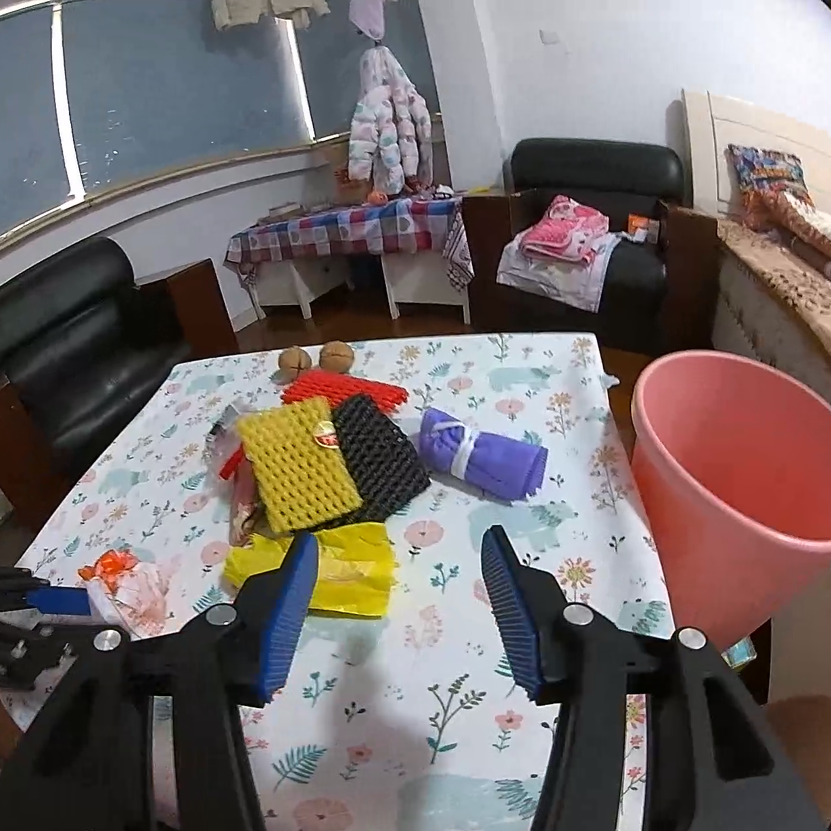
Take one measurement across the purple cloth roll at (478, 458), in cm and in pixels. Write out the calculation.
Physical size ≈ 3.5 cm
Edge pixels: (470, 483), (488, 433)
Size in the image = sqrt((488 - 470)^2 + (483 - 433)^2) = 53 px
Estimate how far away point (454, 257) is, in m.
1.42
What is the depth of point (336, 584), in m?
0.20
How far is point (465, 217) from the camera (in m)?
1.32
